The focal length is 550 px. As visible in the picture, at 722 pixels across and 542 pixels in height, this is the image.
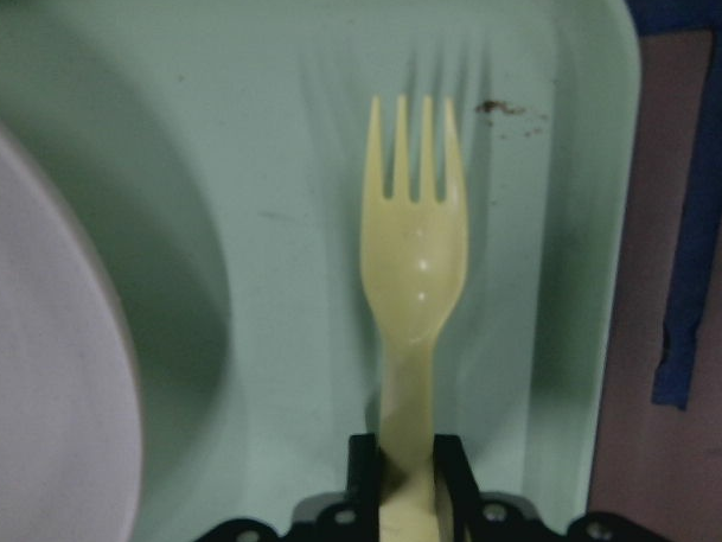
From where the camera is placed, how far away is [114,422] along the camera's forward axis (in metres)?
0.144

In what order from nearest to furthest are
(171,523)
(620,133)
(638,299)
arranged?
(620,133) < (638,299) < (171,523)

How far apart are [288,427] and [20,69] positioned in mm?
115

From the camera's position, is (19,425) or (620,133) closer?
(620,133)

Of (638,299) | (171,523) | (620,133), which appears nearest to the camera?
(620,133)

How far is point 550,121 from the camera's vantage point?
5.18 inches

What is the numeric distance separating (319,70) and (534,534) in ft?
0.364

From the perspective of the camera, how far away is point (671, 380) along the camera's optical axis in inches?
6.02

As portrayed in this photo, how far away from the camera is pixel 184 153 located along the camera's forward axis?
136 mm

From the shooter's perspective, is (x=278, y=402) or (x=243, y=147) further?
(x=278, y=402)

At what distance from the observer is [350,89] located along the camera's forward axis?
13.1cm

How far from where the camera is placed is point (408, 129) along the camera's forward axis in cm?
13.1

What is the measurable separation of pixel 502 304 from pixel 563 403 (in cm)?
3.4

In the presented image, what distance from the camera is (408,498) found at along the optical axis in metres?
0.143

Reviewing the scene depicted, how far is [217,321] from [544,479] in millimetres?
104

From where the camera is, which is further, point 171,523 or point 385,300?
point 171,523

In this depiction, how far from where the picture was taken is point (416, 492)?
143 millimetres

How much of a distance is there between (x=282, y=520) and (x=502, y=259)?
10.3cm

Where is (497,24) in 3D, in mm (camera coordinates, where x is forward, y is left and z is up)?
(125, -31, 56)

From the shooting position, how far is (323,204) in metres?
0.140

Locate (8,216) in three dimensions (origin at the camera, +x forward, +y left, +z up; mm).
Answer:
(137, 87, 14)

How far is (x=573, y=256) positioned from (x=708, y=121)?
0.147ft

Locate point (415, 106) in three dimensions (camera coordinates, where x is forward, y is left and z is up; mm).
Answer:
(131, -13, 39)
